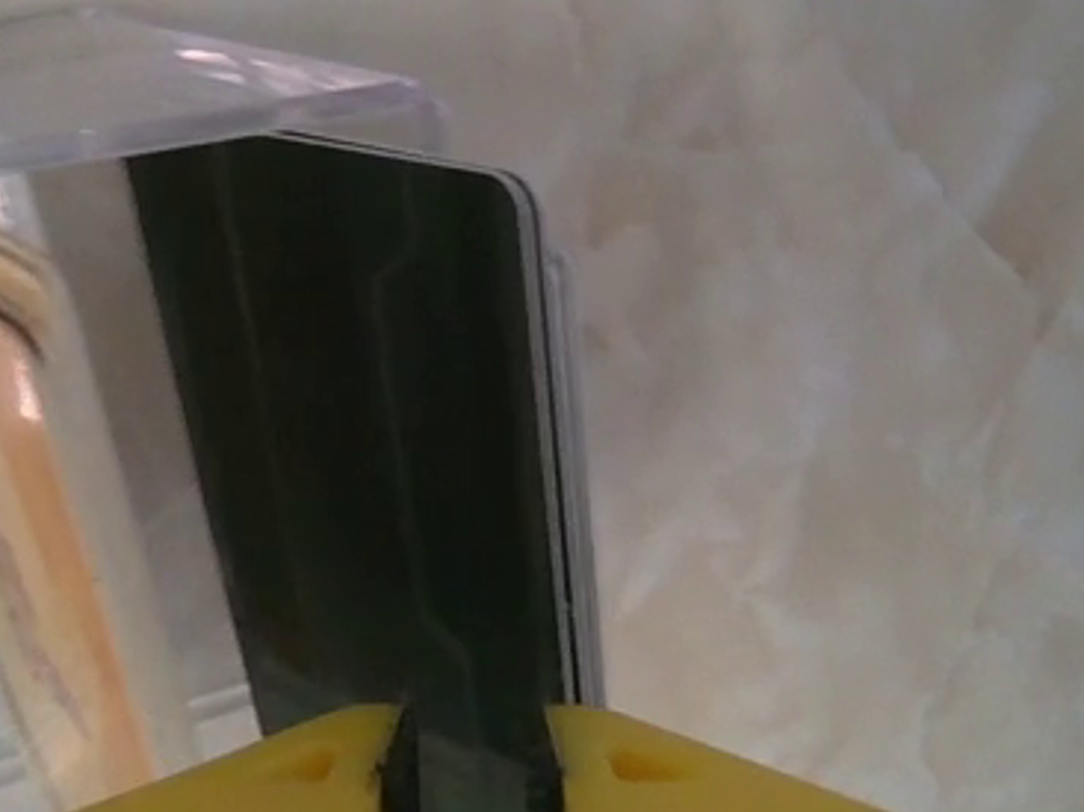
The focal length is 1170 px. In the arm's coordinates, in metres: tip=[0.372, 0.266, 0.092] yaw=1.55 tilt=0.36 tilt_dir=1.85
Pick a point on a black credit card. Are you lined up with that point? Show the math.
Black credit card: pixel (367, 459)
Going straight down, the gripper lands at: (402, 620)
Error right in the image ≈ -0.001 m
Error up in the image ≈ 0.013 m
Image right, in the arm's axes = (cos(yaw), sin(yaw)) = (cos(1.55), sin(1.55)) = (0.021, 1.000)
Image up, in the arm's axes = (-sin(yaw), cos(yaw)) = (-1.000, 0.021)
Move = error right · image right + error up · image up = -0.001 · (0.021, 1.000) + 0.013 · (-1.000, 0.021) = (-0.013, -0.001) m
New position = tip + move = (0.372, 0.266) + (-0.013, -0.001) = (0.359, 0.265) m
Distance to move = √((-0.013)² + (-0.001)²) = 0.013 m
Lined up (within 0.02 m)? 0.013 < 0.02, so yes
